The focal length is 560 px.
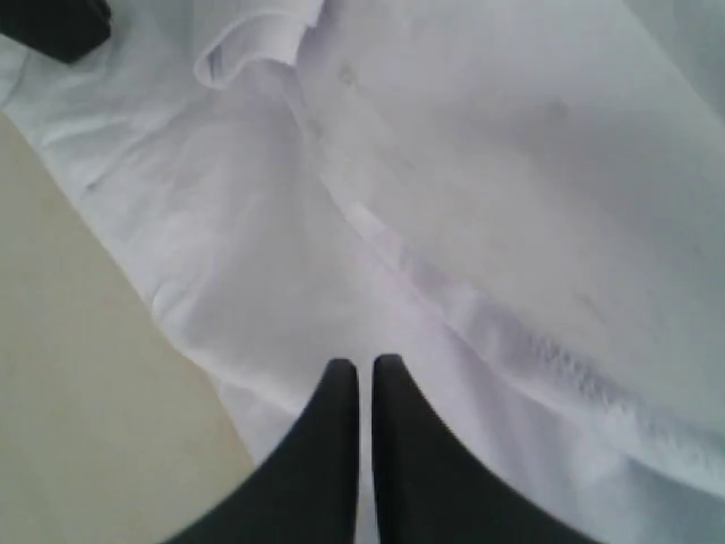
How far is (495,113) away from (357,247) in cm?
6.1

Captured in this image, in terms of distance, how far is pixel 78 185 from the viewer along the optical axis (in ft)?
0.69

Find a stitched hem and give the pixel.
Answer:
[544,350]

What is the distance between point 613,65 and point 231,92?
0.12 m

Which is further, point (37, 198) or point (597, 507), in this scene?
point (37, 198)

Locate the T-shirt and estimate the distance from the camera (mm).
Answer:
[510,171], 172 mm

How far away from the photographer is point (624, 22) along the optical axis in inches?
6.73

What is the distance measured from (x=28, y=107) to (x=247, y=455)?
0.523 feet

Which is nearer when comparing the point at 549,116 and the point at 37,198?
the point at 549,116

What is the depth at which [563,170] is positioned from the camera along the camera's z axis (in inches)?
6.64

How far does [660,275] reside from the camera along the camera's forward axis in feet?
0.52

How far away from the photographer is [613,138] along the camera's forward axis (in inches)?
6.56

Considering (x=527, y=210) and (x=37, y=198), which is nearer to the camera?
(x=527, y=210)

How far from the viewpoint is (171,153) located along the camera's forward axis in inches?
7.71

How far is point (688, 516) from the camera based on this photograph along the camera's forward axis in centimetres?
14.9

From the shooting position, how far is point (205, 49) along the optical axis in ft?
0.63

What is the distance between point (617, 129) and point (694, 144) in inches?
0.82

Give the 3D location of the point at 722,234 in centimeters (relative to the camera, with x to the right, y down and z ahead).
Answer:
(10.0, -0.4, 15.7)

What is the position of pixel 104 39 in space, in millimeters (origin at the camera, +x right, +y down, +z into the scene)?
(-96, -78, 211)
